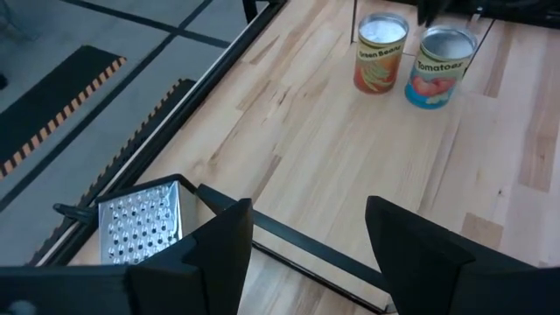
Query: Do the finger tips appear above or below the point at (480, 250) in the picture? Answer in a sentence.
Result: The finger tips appear above the point at (480, 250) in the picture.
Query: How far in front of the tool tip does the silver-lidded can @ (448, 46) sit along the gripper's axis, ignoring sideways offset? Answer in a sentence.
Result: The forward offset of the silver-lidded can @ (448, 46) from the gripper's fingertips along the gripper's axis is 29.5 centimeters.
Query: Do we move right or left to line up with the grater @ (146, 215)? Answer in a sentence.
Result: To grasp the grater @ (146, 215), the jaws have to slide left.
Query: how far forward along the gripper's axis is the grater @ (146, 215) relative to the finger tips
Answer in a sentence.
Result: Along the tool axis, the grater @ (146, 215) sits beyond the tool tip by 23.2 centimeters.
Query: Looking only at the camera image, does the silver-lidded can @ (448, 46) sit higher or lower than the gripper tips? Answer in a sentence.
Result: In the camera image, the silver-lidded can @ (448, 46) appears higher than the gripper tips.
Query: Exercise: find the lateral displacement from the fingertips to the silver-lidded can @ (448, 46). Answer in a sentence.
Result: The horizontal offset in the image from the tool tip to the silver-lidded can @ (448, 46) is 20.3 centimeters to the right.
